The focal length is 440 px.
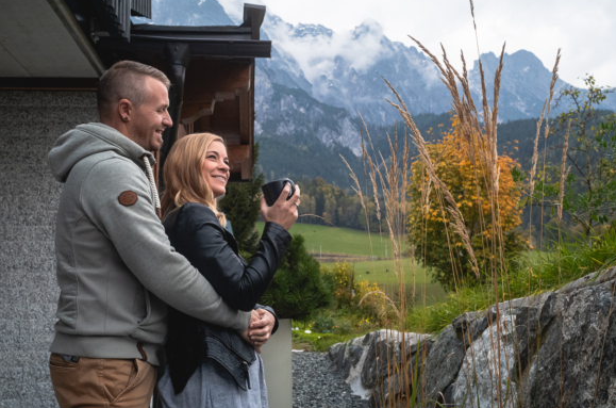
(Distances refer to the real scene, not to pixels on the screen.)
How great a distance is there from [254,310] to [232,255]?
24 cm

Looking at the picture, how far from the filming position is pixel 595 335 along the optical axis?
1.68 metres

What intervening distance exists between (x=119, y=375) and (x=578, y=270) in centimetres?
221

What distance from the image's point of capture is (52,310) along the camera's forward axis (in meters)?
2.42

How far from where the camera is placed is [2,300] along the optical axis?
2380 millimetres

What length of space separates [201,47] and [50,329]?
1805 mm

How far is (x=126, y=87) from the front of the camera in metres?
1.12

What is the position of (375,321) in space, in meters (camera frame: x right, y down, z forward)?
(1.05, 1.83, 6.87)

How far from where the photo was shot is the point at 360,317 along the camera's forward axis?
365 inches

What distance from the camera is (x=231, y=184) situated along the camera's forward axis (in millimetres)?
9647

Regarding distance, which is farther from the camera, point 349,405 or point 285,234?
point 349,405

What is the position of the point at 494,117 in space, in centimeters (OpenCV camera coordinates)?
(48, -22, 113)

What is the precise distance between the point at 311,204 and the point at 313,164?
37467 millimetres

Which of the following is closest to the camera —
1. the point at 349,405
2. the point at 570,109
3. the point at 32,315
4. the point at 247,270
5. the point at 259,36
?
the point at 247,270

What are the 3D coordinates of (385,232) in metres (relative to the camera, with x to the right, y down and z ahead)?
(0.30, 0.11, 1.72)

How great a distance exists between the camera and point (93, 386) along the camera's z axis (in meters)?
0.93

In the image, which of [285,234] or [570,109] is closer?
[285,234]

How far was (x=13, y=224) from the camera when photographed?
244cm

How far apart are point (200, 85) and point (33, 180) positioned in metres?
1.31

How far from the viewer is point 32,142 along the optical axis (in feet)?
8.30

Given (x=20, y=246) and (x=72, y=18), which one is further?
(x=20, y=246)

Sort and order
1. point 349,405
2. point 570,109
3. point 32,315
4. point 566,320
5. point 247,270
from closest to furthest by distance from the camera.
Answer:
point 247,270 → point 566,320 → point 32,315 → point 349,405 → point 570,109

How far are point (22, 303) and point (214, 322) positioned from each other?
6.20 feet
